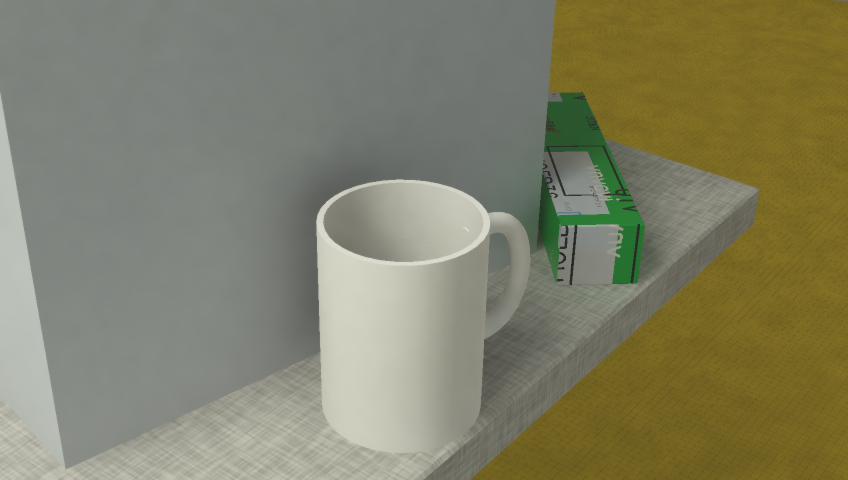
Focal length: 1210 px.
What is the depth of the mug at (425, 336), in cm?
56.4
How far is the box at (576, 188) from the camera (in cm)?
70.3
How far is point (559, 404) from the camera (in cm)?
168.6
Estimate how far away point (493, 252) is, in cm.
68.7
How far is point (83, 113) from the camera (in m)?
0.477
